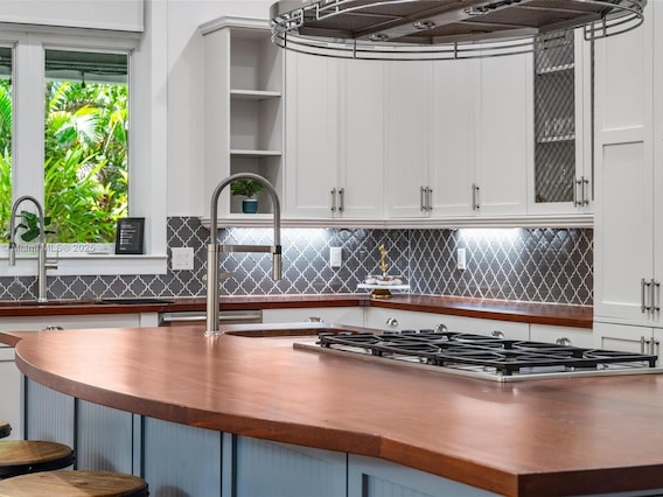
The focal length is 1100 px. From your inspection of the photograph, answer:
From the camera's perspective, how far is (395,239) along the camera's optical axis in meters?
6.60

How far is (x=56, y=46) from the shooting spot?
234 inches

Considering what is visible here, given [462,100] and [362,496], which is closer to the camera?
[362,496]

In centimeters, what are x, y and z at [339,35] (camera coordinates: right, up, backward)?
(2, 65, -338)

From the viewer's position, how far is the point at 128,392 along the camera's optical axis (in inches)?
91.2

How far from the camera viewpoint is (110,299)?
18.9 feet

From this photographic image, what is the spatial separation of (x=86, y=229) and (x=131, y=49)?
3.37 ft

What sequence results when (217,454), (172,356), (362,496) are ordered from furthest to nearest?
(172,356) → (217,454) → (362,496)

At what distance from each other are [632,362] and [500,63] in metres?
2.80

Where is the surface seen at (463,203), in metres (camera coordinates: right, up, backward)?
(0.67, 0.23, -5.60)

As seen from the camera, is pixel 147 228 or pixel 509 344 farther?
pixel 147 228

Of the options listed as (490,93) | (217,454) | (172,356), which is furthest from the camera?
(490,93)

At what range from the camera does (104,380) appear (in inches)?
98.8

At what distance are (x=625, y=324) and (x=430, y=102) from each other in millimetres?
1973

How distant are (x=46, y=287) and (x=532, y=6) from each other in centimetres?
340

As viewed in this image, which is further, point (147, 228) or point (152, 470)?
point (147, 228)

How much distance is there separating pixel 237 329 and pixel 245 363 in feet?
3.69

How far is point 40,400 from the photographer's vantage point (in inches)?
153

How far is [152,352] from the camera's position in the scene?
10.3 feet

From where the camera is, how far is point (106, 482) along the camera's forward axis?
106 inches

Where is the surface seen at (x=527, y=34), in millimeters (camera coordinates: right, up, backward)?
(594, 650, -3357)

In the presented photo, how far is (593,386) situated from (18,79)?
4.26 m

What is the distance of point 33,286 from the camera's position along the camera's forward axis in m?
5.66
